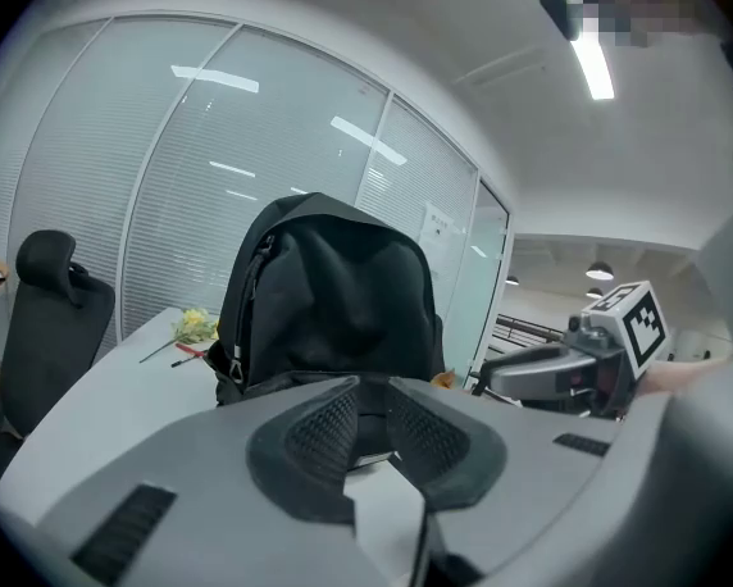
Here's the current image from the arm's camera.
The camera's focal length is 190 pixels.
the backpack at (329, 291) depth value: 22.9 centimeters
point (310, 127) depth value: 79.7 centimeters
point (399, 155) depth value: 109.1 centimeters
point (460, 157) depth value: 137.1 centimeters
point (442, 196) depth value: 135.0 centimeters
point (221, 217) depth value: 71.7 centimeters
